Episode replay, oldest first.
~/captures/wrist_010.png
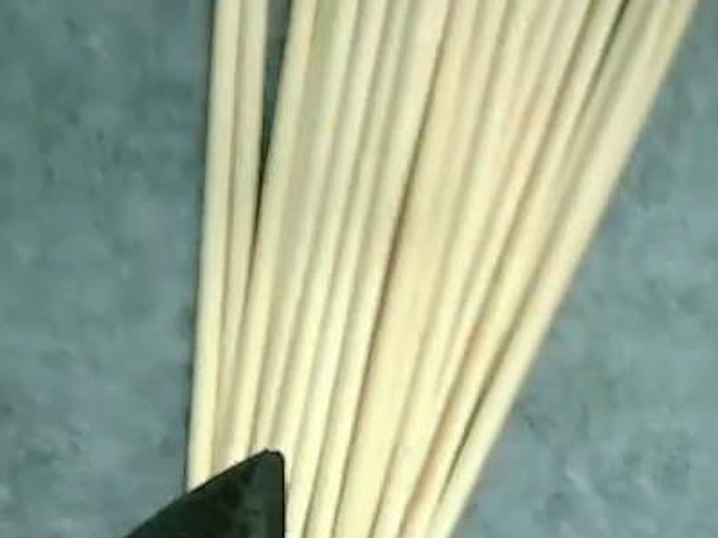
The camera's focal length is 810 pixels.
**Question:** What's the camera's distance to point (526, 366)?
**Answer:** 19 centimeters

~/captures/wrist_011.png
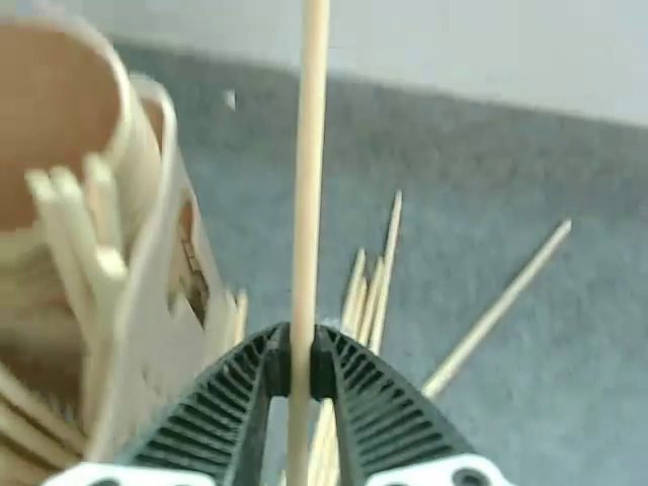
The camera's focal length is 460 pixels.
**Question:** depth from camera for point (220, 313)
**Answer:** 25 centimeters

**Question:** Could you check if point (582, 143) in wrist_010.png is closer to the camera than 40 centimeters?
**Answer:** yes

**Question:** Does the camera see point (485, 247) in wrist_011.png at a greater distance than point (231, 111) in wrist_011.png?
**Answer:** no

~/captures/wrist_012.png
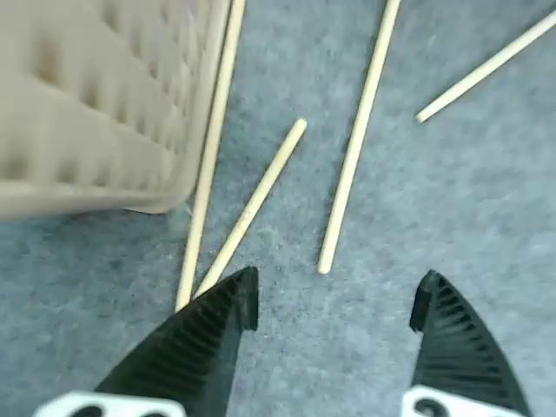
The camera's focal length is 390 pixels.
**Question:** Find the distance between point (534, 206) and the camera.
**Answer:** 19 centimeters

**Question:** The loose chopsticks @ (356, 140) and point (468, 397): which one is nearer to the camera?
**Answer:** point (468, 397)

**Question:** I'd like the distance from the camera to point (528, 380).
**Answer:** 18 centimeters

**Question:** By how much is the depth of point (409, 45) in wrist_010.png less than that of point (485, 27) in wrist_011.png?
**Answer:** 16 centimeters

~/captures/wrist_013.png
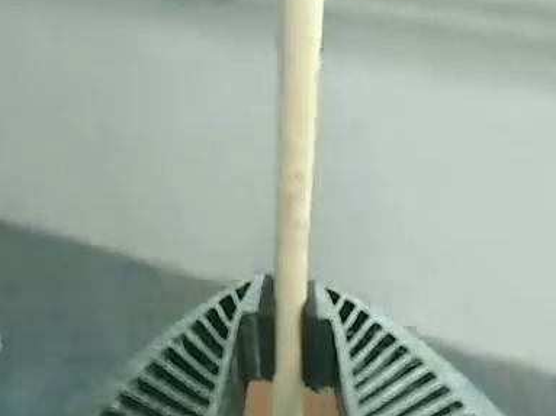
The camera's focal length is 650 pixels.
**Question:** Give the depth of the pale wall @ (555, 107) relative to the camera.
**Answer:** 36 centimeters

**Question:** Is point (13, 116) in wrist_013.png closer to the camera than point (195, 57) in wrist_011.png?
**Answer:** no

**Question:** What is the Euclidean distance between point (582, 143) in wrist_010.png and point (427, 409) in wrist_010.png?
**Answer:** 7 centimeters

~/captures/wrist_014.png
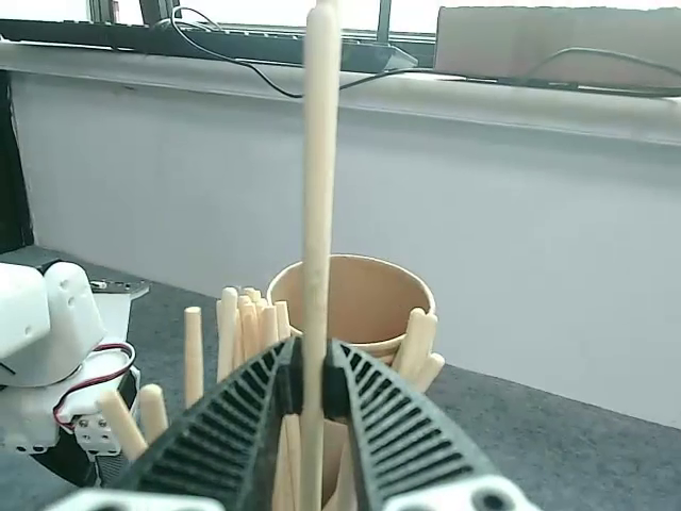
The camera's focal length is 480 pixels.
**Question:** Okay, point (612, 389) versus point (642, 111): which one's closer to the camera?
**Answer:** point (642, 111)

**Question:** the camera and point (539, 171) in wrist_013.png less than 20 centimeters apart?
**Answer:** no

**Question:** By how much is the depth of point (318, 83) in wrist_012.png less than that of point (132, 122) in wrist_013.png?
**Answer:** 34 centimeters

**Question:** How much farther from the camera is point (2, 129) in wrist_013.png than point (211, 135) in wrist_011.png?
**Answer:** 24 centimeters

